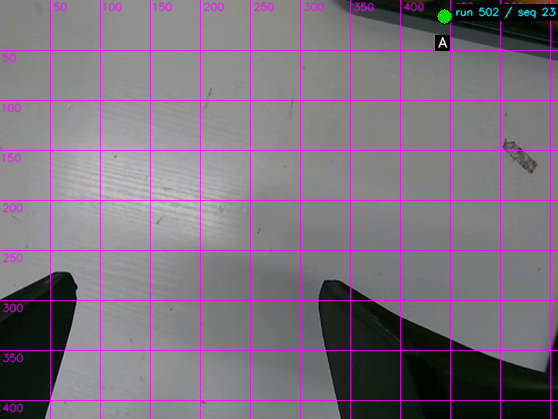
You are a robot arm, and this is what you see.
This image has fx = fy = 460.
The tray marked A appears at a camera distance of 12.5 inches.
